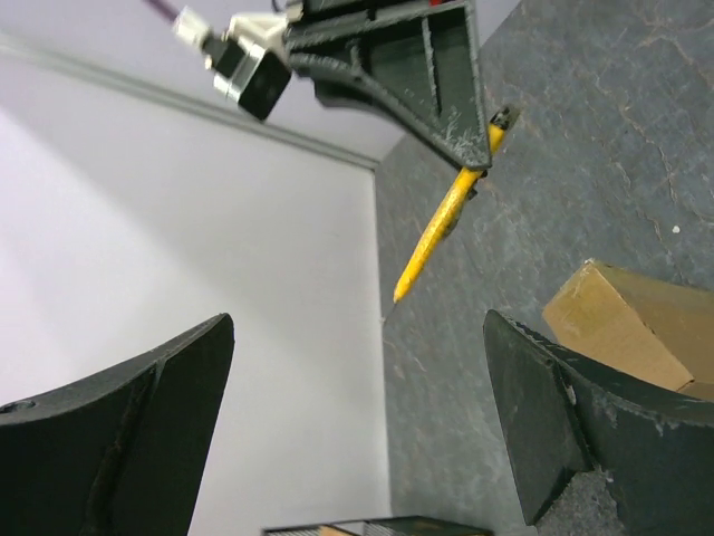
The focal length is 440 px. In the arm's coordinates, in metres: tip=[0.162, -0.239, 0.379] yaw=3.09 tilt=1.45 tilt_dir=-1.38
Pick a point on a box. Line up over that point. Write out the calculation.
Box: pixel (645, 326)
Where the gripper would land: (682, 371)
Gap right in the picture ≈ -0.012 m
Gap up in the picture ≈ 0.028 m
Picture right, in the arm's axes = (cos(yaw), sin(yaw)) = (cos(3.09), sin(3.09)) = (-0.999, 0.052)
Picture up, in the arm's axes = (-sin(yaw), cos(yaw)) = (-0.052, -0.999)
Move = gap right × picture right + gap up × picture up = -0.012 × (-0.999, 0.052) + 0.028 × (-0.052, -0.999) = (0.011, -0.029) m
Target = tip + move = (0.162, -0.239) + (0.011, -0.029) = (0.173, -0.268) m
Length of the move = √(0.011² + (-0.029)²) = 0.031 m
Lined up before moving (within 0.02 m)? 0.031 ≥ 0.02, so no
